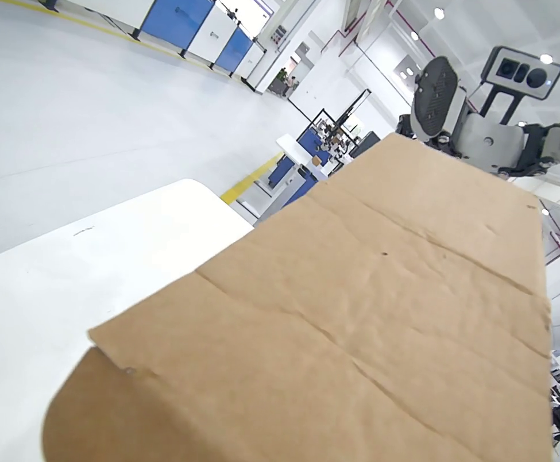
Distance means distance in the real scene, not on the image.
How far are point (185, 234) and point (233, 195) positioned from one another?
2.05 m

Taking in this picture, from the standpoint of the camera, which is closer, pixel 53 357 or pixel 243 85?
pixel 53 357

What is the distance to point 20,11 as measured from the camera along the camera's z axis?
2.26 m

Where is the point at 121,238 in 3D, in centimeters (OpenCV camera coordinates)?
(-23.5, 1.1, 41.8)

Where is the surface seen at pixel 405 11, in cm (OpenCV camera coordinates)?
(284.9, -503.9, 629.9)

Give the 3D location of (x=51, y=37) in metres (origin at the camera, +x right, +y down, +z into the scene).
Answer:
(-1.855, -1.574, 2.306)

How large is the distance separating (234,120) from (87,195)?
331.8 cm

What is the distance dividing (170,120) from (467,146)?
2.98m

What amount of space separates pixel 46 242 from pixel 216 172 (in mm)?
2400

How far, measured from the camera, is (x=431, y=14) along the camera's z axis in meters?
6.01

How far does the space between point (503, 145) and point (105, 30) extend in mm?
4437

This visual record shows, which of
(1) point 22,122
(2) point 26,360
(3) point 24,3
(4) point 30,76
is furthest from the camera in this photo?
(3) point 24,3

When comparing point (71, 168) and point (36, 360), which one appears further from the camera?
point (71, 168)

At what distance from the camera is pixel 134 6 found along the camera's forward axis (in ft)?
11.34

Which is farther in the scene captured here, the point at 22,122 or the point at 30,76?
the point at 30,76

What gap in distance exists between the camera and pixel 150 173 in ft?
6.33

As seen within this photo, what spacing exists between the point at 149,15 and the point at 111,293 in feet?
15.31

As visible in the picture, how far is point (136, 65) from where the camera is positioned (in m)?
3.20

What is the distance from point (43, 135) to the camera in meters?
1.49

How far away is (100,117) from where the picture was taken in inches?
78.42

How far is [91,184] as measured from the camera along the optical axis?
4.861 ft

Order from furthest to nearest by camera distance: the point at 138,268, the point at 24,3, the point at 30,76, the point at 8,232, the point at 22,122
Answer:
1. the point at 24,3
2. the point at 30,76
3. the point at 22,122
4. the point at 8,232
5. the point at 138,268

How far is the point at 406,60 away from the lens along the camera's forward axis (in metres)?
6.12
